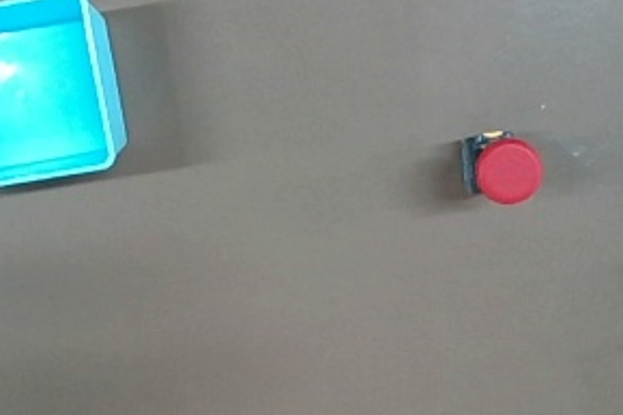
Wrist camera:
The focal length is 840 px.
<question>the red button broader than 70 mm</question>
<answer>No</answer>
<question>Depth of the red button from the viewer? A rough figure will do.</question>
<answer>Approximately 485 mm</answer>
